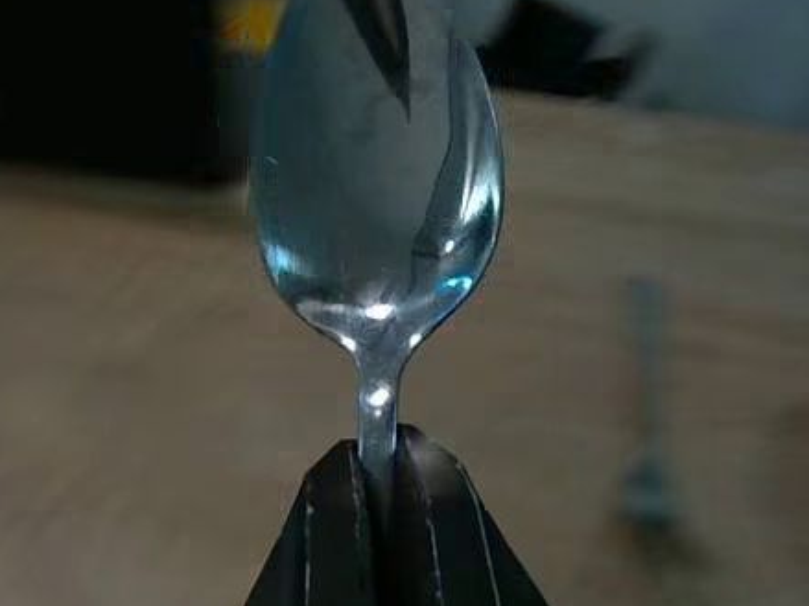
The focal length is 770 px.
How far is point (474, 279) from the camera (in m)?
0.118
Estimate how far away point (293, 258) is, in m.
0.121
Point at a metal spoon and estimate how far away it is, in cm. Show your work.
Position in the image: (375, 153)
Opposite edges: (251, 203), (504, 203)
Size in pixels = 504 - 251 = 253 px
True size: about 4.1 cm
Distance = focal length * true size / size in pixels = 770 * 4.1 / 253 = 12.5 cm
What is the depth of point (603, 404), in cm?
29.9
